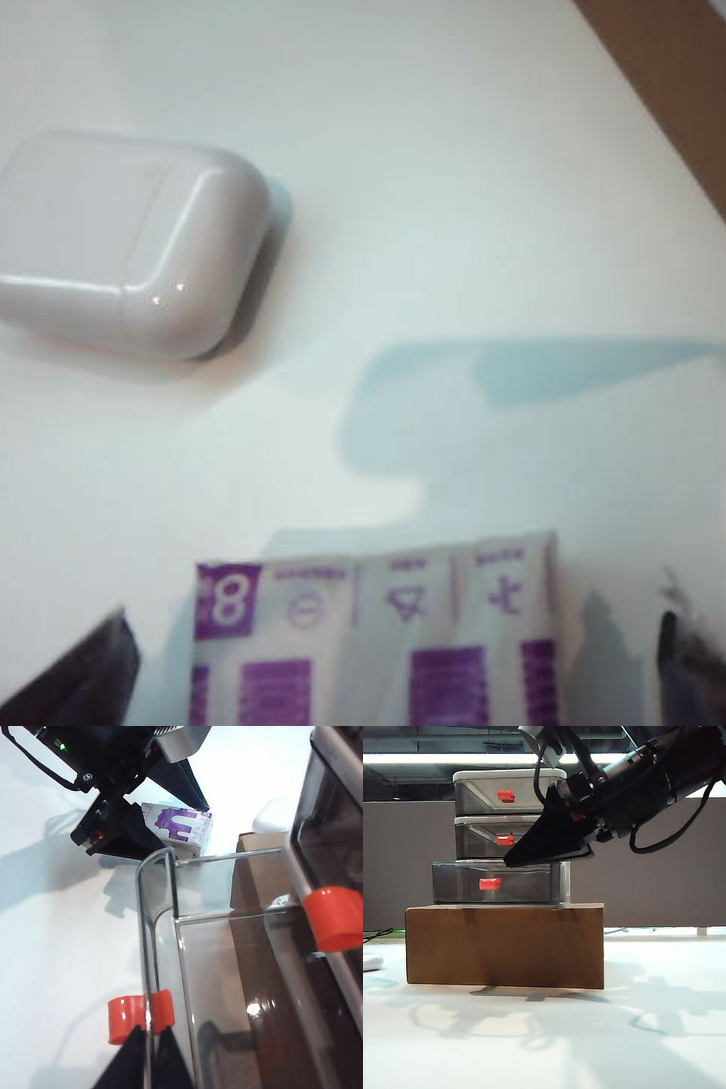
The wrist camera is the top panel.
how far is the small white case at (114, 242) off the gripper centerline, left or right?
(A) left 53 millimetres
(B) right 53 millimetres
A
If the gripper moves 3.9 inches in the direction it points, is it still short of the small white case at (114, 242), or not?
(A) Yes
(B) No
B
